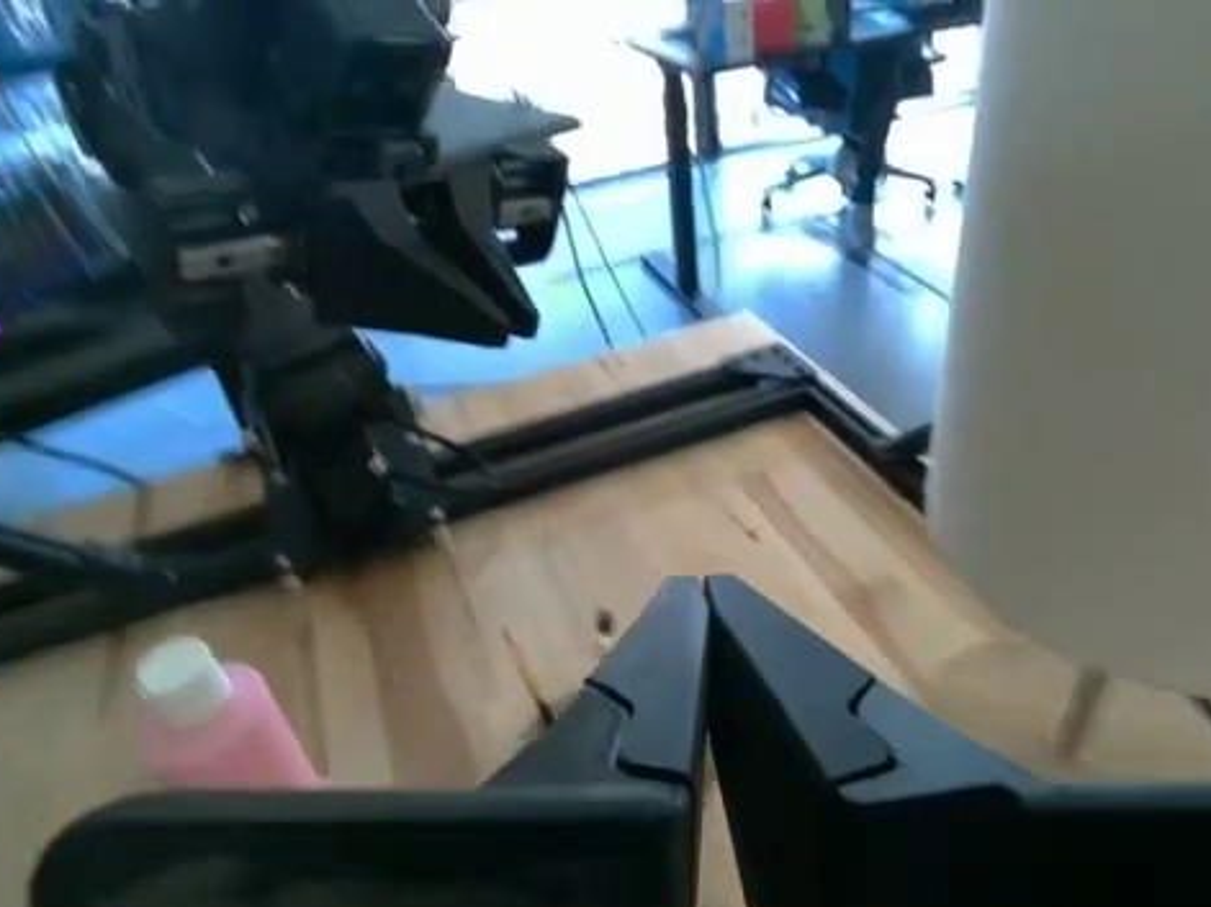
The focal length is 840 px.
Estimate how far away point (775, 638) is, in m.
0.083
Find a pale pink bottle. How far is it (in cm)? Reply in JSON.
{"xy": [217, 733], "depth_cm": 30.9}
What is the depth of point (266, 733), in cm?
32.5
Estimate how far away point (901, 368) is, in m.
2.276
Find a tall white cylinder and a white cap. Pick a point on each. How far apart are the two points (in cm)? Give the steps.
Tall white cylinder: pixel (1189, 515), depth ≈ 21.4 cm
White cap: pixel (183, 679), depth ≈ 30.3 cm
Offset across the image ≈ 31.6 cm
Depth offset = 30.3 - 21.4 = 8.9 cm
Distance = √(offset across the image² + depth offset²) = √(31.6² + 8.9²) = 32.8 cm
